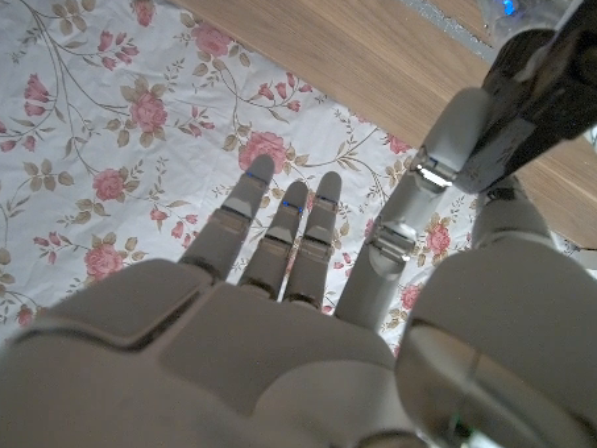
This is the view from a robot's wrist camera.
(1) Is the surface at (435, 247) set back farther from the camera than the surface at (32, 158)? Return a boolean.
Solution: True
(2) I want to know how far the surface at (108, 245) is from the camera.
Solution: 0.51 m.
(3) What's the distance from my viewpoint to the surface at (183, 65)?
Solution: 0.52 m.
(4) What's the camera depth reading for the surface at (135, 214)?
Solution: 0.51 m.
